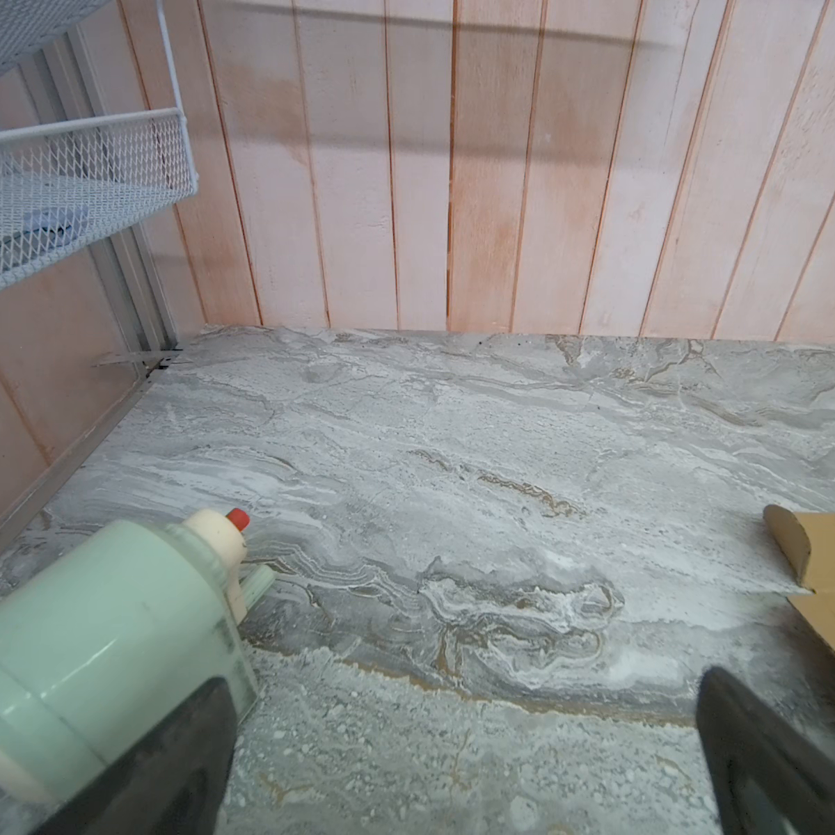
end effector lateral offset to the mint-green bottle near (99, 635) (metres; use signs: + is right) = -0.101
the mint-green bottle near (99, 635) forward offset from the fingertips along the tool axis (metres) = 0.034
